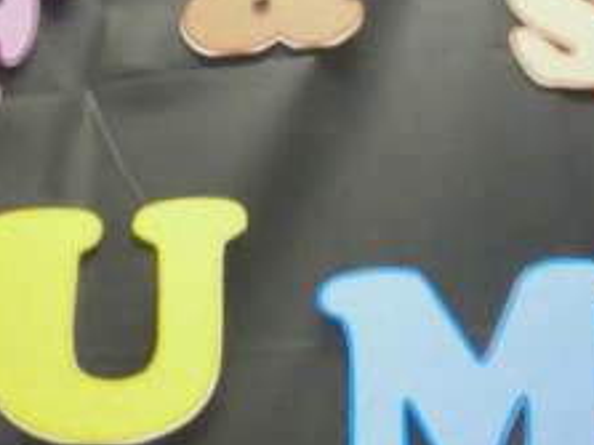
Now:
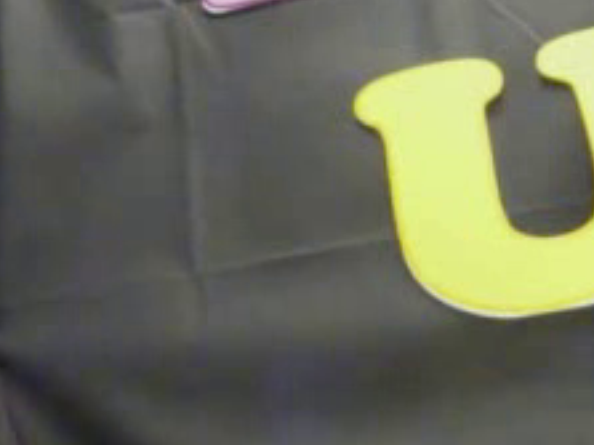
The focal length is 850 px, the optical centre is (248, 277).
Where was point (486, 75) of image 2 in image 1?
[88, 227]
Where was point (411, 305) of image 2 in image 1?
out of view
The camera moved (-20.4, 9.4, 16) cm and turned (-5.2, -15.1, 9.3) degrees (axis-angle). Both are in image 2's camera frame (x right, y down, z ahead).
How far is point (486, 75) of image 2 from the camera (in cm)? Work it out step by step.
Same point in image 1: (88, 227)
Lens distortion: too large to triangulate
Estimated depth: about 90.9 cm
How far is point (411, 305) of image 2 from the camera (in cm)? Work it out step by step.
Same point in image 1: out of view, so can't triangulate
Estimated depth: about 88.2 cm
